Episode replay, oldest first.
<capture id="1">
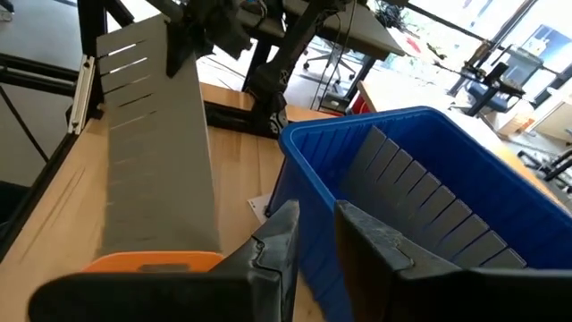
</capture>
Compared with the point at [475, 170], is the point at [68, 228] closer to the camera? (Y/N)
Y.
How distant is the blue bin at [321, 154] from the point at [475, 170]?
Roughly 344mm.
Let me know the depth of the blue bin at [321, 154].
I'd say 547mm.
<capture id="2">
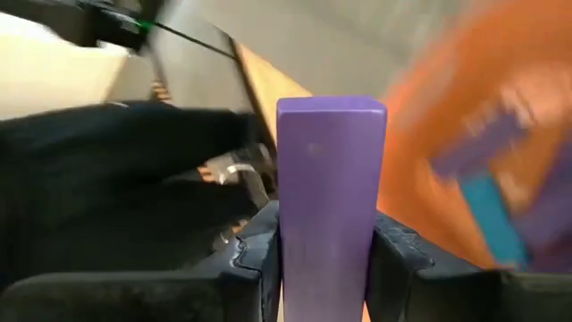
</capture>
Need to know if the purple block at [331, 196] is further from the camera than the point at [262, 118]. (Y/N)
N.
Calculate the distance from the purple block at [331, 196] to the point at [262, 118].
About 358mm apart.
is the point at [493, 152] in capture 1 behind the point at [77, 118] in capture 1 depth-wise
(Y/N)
Y.
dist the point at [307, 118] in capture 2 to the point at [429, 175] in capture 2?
Roughly 246mm in a straight line.
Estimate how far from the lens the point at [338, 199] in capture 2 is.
Estimated at 75mm.
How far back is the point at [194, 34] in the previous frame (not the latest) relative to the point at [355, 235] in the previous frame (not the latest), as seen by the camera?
The point at [194, 34] in the previous frame (not the latest) is farther by 331mm.
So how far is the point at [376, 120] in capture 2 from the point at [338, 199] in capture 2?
About 22mm, straight-line.
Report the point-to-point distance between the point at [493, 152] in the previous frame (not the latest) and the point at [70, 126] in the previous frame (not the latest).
About 1407mm apart.
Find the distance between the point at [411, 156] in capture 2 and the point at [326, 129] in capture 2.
My estimate is 244mm.
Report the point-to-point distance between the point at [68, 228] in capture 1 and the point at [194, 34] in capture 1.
Just about 341mm.
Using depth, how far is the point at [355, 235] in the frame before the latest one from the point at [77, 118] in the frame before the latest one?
About 640mm apart.
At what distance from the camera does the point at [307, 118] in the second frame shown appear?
Approximately 69mm.
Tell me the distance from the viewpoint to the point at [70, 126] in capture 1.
Depth: 540mm.
